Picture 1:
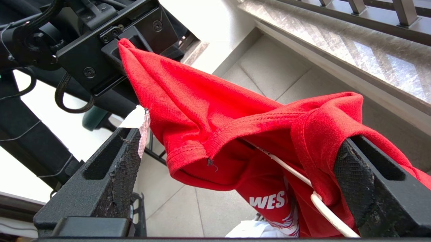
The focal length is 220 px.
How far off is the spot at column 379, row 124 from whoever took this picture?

The depth of the spot at column 379, row 124 is 61.2 centimeters.

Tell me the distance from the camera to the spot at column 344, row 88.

The estimated depth of the spot at column 344, row 88 from the camera is 75.5 centimeters.

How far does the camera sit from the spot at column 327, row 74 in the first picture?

From the lens, the spot at column 327, row 74 in the first picture is about 83.8 centimeters away.

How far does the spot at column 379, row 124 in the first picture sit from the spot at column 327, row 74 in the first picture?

The estimated distance from the spot at column 379, row 124 in the first picture to the spot at column 327, row 74 in the first picture is 29.7 centimeters.

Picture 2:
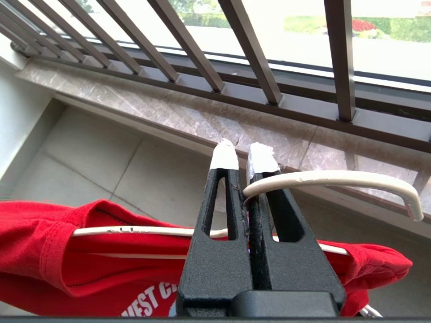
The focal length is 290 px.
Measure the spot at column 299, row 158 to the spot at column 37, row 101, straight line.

Going straight from the spot at column 299, row 158 to the spot at column 37, row 101 covers 137.0 centimeters.

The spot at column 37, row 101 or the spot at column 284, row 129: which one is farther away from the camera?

Ranking the spot at column 37, row 101 and the spot at column 284, row 129 by depth, the farther comes out as the spot at column 37, row 101.

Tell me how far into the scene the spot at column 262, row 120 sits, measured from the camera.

The scene depth at the spot at column 262, row 120 is 62.9 centimeters.

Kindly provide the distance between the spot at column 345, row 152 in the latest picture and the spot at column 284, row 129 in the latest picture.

The distance separating the spot at column 345, row 152 in the latest picture and the spot at column 284, row 129 in the latest picture is roughly 13.0 centimeters.

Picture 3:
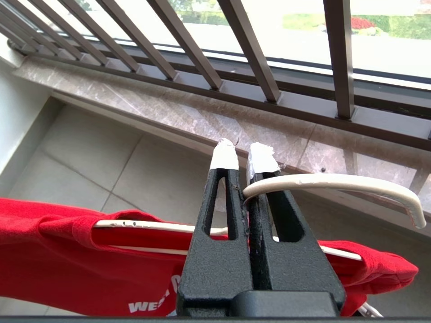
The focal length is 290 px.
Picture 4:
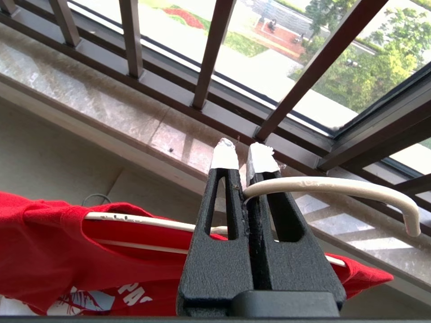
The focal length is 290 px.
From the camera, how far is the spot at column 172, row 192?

From the viewpoint of this photo, the spot at column 172, row 192 is 74.4 centimeters away.

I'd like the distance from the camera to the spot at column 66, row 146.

The spot at column 66, row 146 appears at a camera distance of 72.7 centimeters.

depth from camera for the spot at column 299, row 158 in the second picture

The distance from the camera to the spot at column 299, row 158 in the second picture is 55.6 centimeters.

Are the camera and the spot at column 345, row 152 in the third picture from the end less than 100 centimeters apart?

yes

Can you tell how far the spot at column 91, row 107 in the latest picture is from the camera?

The camera's distance to the spot at column 91, row 107 in the latest picture comes out to 59.8 centimeters.

